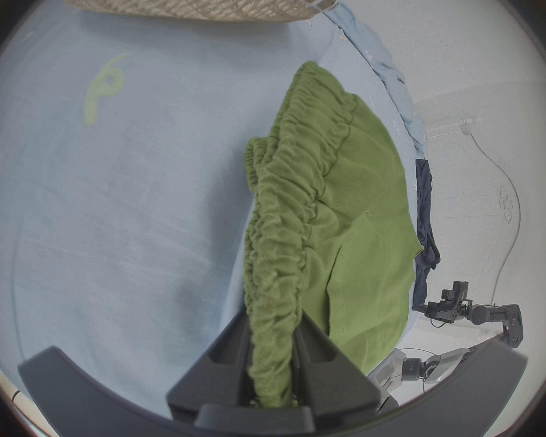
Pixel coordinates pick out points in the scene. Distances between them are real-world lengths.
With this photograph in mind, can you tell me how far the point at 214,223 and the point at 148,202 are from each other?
0.04 meters

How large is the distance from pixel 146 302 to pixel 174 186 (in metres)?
0.06

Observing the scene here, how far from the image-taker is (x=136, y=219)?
6.3cm

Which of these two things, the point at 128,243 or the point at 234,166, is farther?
the point at 234,166

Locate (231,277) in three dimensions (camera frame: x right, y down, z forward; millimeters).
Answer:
(-24, 34, 88)

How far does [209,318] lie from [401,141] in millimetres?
622

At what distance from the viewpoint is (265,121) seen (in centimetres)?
10.4

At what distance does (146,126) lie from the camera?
0.06 m

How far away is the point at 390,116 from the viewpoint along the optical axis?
0.35 metres

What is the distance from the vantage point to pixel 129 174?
0.199 feet

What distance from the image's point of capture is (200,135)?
81 mm

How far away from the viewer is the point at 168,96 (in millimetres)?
69

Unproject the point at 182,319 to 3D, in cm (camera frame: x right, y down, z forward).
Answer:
(-5.0, 5.5, 7.1)

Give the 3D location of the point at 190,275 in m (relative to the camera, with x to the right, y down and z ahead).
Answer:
(-0.044, 0.031, 0.076)

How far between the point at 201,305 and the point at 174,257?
0.101 feet

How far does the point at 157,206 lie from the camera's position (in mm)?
69

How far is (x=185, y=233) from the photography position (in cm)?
7.6

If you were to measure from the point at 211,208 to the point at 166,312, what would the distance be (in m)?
0.06

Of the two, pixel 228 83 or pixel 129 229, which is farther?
pixel 228 83

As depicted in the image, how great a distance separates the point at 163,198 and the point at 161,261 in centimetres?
3.2

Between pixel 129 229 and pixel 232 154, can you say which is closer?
pixel 129 229
